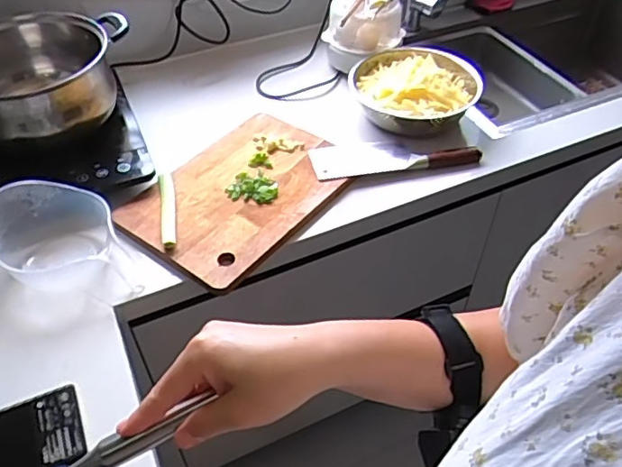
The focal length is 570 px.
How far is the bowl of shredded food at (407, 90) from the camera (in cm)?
104.1
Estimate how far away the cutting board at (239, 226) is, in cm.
91.2
